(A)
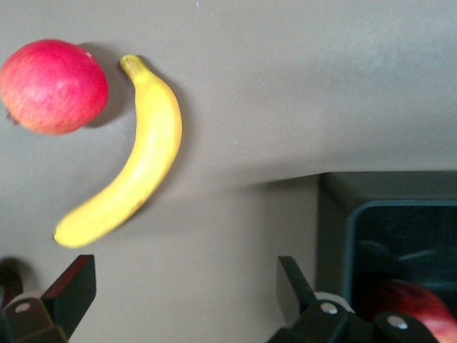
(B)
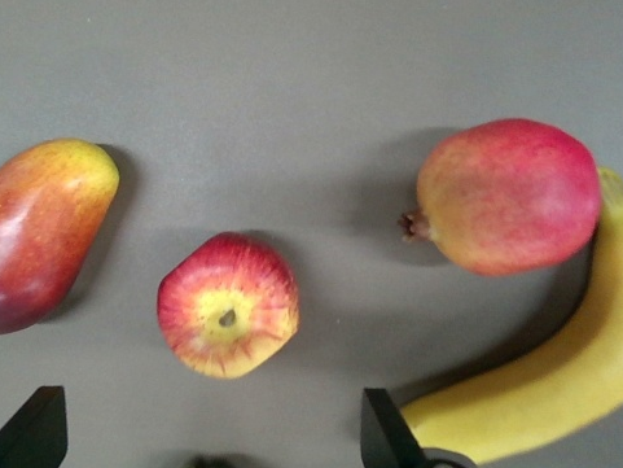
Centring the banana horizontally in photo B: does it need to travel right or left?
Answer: Left
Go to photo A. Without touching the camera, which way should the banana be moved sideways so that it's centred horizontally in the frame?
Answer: Right
